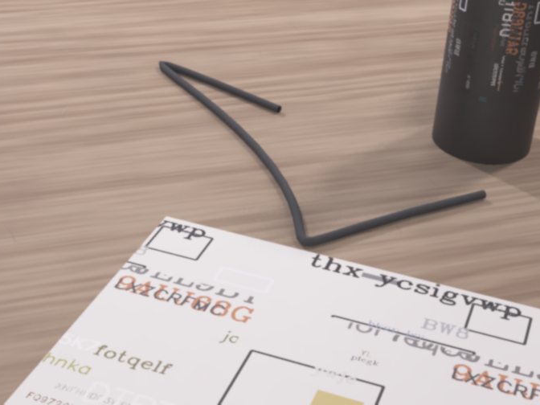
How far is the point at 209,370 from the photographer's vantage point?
0.455 meters

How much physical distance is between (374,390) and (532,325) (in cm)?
9.2

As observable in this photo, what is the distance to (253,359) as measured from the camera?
0.463 meters

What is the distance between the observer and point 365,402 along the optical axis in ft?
1.455

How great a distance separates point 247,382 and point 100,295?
0.089 m

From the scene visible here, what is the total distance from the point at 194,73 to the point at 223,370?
0.954ft

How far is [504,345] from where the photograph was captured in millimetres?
481

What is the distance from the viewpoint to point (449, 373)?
0.463 meters

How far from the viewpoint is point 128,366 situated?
455 mm

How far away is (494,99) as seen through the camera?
23.75 inches

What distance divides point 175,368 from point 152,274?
70mm

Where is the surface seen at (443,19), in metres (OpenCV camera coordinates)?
(0.133, -0.141, 0.819)

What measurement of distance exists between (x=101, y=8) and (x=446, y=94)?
299 mm

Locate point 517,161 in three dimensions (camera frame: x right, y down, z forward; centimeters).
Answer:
(14.7, -2.5, 63.1)

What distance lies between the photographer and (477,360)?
0.471 metres

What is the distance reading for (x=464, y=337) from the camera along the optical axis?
485 mm

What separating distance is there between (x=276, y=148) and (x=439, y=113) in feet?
0.325

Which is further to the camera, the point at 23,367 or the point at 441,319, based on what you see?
the point at 441,319

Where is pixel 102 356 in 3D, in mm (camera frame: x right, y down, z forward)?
(-72, 66, 460)
